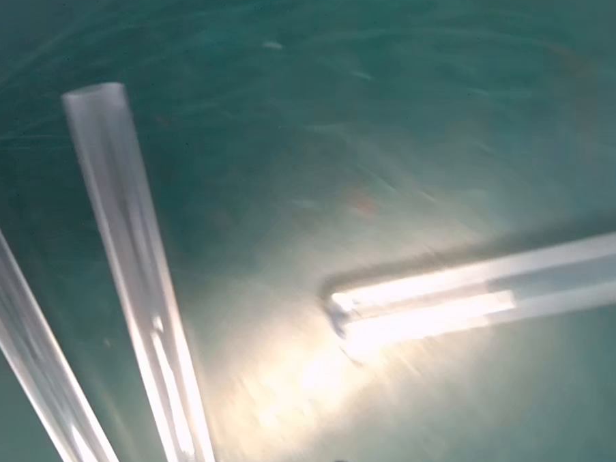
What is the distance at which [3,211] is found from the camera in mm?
127

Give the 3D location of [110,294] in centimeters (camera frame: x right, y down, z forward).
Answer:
(-6.4, 1.9, 14.0)

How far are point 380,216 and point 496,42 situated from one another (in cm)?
5.5

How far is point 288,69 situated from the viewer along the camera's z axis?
0.426 ft

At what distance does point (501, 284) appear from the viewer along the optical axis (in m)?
0.16

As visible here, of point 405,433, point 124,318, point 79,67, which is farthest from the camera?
point 405,433

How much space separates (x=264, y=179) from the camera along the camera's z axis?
5.41 inches

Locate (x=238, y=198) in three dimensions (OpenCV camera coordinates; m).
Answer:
(-0.022, -0.009, 0.138)

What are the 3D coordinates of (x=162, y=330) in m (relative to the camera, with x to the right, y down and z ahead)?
(-0.048, 0.031, 0.145)

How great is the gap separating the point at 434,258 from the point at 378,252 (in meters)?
0.02

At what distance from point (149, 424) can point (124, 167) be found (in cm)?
8.4

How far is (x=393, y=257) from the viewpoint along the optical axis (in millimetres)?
151

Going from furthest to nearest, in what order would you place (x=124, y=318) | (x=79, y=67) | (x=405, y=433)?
(x=405, y=433) → (x=124, y=318) → (x=79, y=67)

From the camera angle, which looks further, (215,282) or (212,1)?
(215,282)

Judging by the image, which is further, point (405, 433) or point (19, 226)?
point (405, 433)

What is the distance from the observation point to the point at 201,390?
154 millimetres

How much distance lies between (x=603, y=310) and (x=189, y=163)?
0.449 ft

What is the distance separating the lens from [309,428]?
163 millimetres

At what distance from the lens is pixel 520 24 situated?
0.14 meters

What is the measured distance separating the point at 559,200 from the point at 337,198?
66 millimetres

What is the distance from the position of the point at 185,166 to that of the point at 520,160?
0.324 feet

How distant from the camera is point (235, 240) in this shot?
14.1 cm

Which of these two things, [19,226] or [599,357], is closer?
[19,226]
